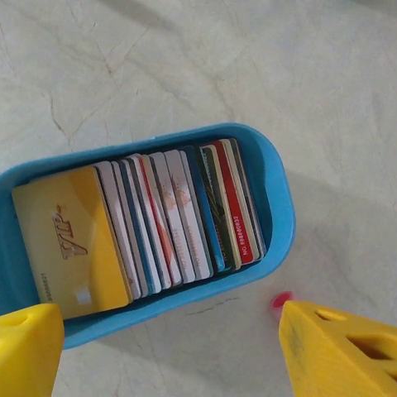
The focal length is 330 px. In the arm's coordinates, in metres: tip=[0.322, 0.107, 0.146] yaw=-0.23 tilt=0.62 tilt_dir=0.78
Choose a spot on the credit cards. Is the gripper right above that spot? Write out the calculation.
Credit cards: at (163, 218)
Going straight down, the gripper lands at: (107, 269)
Gap right in the picture ≈ 0.034 m
Gap up in the picture ≈ 0.030 m
Picture right, in the arm's axes = (cos(yaw), sin(yaw)) = (cos(-0.23), sin(-0.23)) = (0.974, -0.228)
Picture up, in the arm's axes = (-sin(yaw), cos(yaw)) = (0.228, 0.974)
Move = gap right * picture right + gap up * picture up = 0.034 * (0.974, -0.228) + 0.030 * (0.228, 0.974) = (0.040, 0.021) m
Goal = tip + move = (0.322, 0.107) + (0.040, 0.021) = (0.362, 0.128) m
Distance to move = sqrt(0.040^2 + 0.021^2) = 0.045 m
Lined up (within 0.02 m)? 0.045 >= 0.02, so no
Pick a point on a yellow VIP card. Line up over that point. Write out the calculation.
Yellow VIP card: at (72, 240)
Going straight down, the gripper lands at: (107, 269)
Gap right in the picture ≈ -0.021 m
Gap up in the picture ≈ 0.018 m
Picture right, in the arm's axes = (cos(yaw), sin(yaw)) = (cos(-0.23), sin(-0.23)) = (0.974, -0.228)
Picture up, in the arm's axes = (-sin(yaw), cos(yaw)) = (0.228, 0.974)
Move = gap right * picture right + gap up * picture up = -0.021 * (0.974, -0.228) + 0.018 * (0.228, 0.974) = (-0.016, 0.022) m
Goal = tip + move = (0.322, 0.107) + (-0.016, 0.022) = (0.306, 0.129) m
Distance to move = sqrt((-0.016)^2 + 0.022^2) = 0.027 m
Lined up before the move (within 0.02 m)? 0.027 >= 0.02, so no
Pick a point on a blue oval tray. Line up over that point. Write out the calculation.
Blue oval tray: at (278, 208)
Going straight down, the gripper lands at: (107, 269)
Gap right in the picture ≈ 0.116 m
Gap up in the picture ≈ 0.036 m
Picture right, in the arm's axes = (cos(yaw), sin(yaw)) = (cos(-0.23), sin(-0.23)) = (0.974, -0.228)
Picture up, in the arm's axes = (-sin(yaw), cos(yaw)) = (0.228, 0.974)
Move = gap right * picture right + gap up * picture up = 0.116 * (0.974, -0.228) + 0.036 * (0.228, 0.974) = (0.121, 0.009) m
Goal = tip + move = (0.322, 0.107) + (0.121, 0.009) = (0.443, 0.116) m
Distance to move = sqrt(0.121^2 + 0.009^2) = 0.121 m
Lined up before the move (within 0.02 m)? 0.121 >= 0.02, so no
